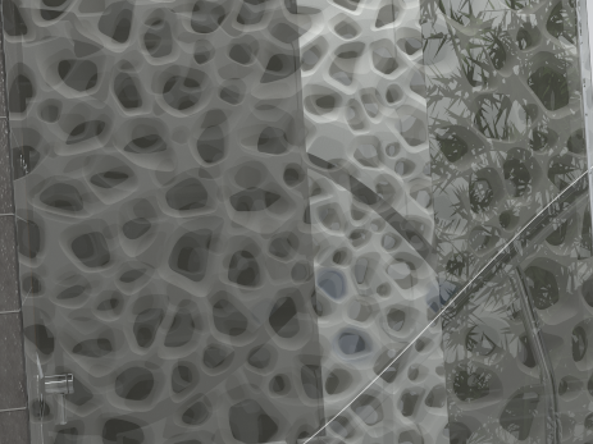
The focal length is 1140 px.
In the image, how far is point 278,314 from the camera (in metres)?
1.67

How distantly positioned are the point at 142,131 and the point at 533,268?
0.63 meters

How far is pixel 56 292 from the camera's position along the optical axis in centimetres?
160

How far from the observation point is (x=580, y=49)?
1.77m

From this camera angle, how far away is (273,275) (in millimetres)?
1665

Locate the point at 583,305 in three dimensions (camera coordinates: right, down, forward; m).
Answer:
(0.45, 0.13, 1.76)

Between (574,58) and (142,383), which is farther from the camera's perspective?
(574,58)

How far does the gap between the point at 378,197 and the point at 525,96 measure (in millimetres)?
288

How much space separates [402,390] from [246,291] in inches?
11.1

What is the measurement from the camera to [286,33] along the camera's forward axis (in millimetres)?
1673

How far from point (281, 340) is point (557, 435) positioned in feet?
1.53

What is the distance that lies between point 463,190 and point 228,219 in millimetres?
363

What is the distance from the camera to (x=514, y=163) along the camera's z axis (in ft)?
5.72

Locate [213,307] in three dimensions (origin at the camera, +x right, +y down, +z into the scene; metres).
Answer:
(-0.12, 0.12, 1.65)

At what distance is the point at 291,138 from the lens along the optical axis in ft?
5.49

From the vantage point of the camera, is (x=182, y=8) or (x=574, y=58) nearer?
(x=182, y=8)

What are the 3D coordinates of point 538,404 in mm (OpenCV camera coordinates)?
(376, 285, 1746)

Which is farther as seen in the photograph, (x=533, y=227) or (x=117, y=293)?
(x=533, y=227)

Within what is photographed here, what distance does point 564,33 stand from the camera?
1764 mm

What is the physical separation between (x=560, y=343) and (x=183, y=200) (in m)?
0.63

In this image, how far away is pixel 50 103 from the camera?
1.61 meters
